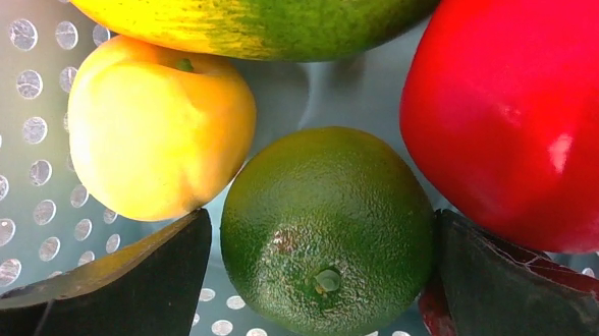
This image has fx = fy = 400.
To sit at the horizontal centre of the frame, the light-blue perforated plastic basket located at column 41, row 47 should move right.
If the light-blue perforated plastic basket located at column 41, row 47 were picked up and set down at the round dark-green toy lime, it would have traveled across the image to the right.
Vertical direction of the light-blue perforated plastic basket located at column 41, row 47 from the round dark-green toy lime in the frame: up
